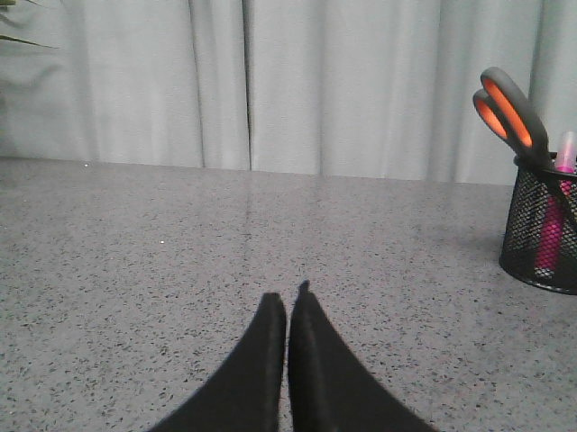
Behind the spot at (x=19, y=408), at a greater camera distance, sits the spot at (x=95, y=34), by 414 millimetres.
Between the spot at (x=146, y=336) and the spot at (x=14, y=55), the nearer to the camera turns out to be the spot at (x=146, y=336).
The spot at (x=104, y=25) and the spot at (x=173, y=137) sit about 180 millimetres from each other.
The segment joining the spot at (x=95, y=34) and the spot at (x=14, y=55) has a length of 113 millimetres.
From the viewpoint of this photo, the spot at (x=173, y=137) is 659 millimetres away.
The real-world distance between the spot at (x=146, y=336) and the spot at (x=19, y=408) is approximately 76 millimetres.
The distance between the lens and the spot at (x=104, y=25) is 634 millimetres.
